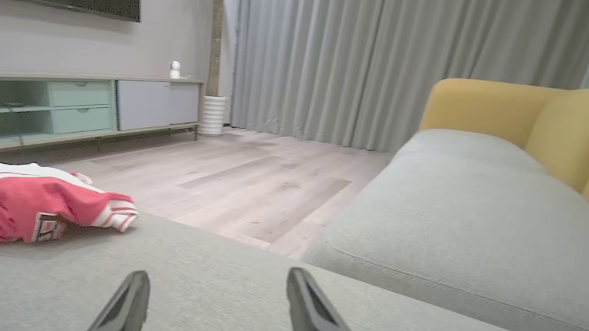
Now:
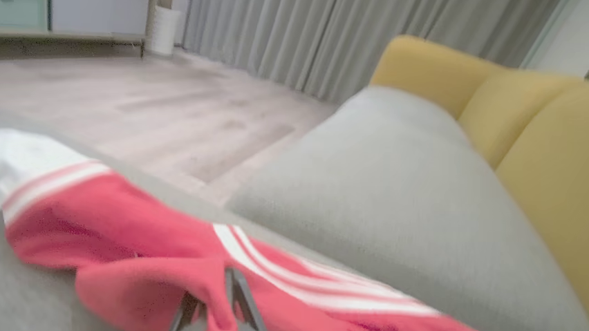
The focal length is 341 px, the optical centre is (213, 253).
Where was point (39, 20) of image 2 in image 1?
[110, 123]
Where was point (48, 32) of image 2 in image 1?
[117, 131]
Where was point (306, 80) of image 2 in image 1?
[353, 135]
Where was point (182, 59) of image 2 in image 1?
[232, 135]
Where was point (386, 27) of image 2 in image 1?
[426, 76]
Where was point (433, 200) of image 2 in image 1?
[522, 232]
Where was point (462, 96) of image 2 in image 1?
[524, 124]
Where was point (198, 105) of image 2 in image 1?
[251, 173]
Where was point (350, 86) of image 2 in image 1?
[399, 134]
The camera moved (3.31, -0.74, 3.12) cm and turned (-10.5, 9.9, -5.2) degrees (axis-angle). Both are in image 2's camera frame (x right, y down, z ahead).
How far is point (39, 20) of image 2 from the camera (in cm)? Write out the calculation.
Same point in image 1: (110, 123)
Lens distortion: small
With the camera's turn undone = (110, 123) rotated by (10.5, -9.9, 5.2) degrees = (45, 18)
Disparity in x = 45 - 39 = 6 px, too small to triangulate
Depth by eye ≈ 189.4 cm
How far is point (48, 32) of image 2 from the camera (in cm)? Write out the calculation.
Same point in image 1: (117, 131)
Lens distortion: small
With the camera's turn undone = (117, 131) rotated by (10.5, -9.9, 5.2) degrees = (53, 30)
Disparity in x = 53 - 48 = 5 px, too small to triangulate
Depth by eye ≈ 197.1 cm
